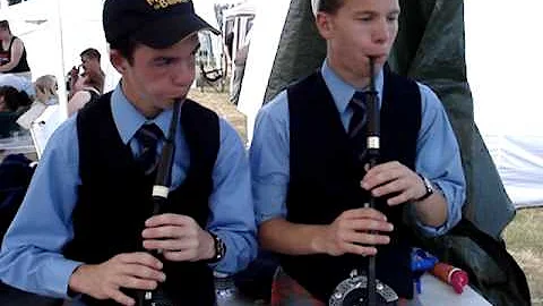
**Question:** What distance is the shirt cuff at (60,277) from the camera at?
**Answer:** 2.81 metres.

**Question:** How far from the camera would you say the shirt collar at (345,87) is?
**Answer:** 3.05 metres.

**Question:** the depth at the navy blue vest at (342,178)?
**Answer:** 3.04 metres.

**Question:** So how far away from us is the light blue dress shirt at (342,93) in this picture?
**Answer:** 3.05 metres.

